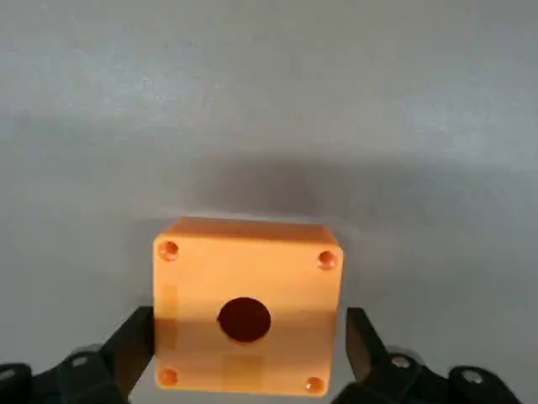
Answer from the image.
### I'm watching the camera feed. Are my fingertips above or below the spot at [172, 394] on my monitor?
above

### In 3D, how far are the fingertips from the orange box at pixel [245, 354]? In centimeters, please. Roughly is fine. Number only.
2

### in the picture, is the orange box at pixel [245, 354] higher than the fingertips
no

